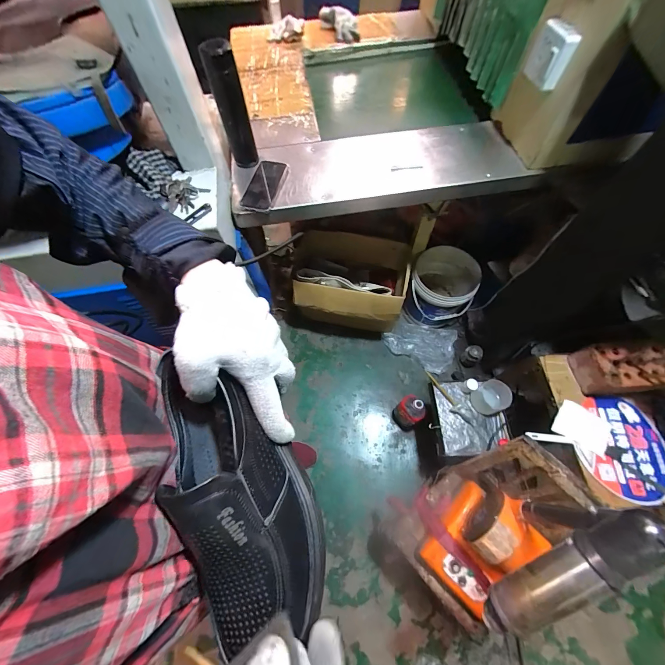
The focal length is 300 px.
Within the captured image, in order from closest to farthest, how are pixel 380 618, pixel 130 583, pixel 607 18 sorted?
pixel 130 583, pixel 607 18, pixel 380 618

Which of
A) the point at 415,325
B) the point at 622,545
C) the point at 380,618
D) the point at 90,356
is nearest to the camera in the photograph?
the point at 90,356

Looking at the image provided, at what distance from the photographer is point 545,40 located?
1.997 ft

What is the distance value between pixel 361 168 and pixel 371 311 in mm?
503

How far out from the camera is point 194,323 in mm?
251

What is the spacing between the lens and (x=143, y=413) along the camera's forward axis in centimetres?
21.1

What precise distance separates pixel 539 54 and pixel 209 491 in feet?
3.223

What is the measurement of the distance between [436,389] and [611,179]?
685 millimetres

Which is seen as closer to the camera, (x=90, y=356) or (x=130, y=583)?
(x=90, y=356)

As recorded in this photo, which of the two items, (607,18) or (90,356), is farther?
(607,18)

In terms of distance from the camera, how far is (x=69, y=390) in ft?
0.543

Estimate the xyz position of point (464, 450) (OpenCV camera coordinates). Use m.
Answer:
(0.408, 0.365, 0.919)

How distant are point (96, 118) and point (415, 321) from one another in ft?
4.163

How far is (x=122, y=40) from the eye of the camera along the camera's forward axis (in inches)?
18.62

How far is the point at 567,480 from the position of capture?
0.640 meters

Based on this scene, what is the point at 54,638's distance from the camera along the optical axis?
153 millimetres

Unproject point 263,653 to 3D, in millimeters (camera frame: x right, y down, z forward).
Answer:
(-43, 200, 185)

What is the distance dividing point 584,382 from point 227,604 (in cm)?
89.8

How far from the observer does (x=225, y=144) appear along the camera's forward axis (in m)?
0.832

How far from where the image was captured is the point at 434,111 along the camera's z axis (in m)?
0.942

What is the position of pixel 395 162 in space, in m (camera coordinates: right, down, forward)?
(0.164, -0.440, 0.769)

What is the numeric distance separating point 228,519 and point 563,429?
2.719 ft

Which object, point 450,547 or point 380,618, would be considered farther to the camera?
point 380,618
